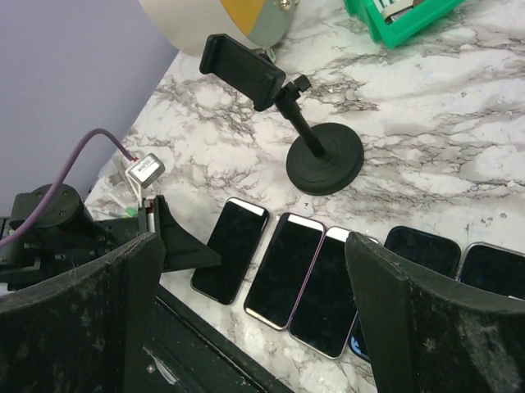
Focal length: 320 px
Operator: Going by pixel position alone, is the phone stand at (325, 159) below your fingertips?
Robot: no
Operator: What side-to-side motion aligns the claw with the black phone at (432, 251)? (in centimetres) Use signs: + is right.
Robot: 18.5
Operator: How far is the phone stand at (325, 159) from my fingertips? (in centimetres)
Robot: 31.2
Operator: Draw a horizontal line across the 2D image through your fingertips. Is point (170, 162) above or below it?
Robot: above
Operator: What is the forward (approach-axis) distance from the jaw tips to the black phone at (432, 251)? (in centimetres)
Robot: 9.4
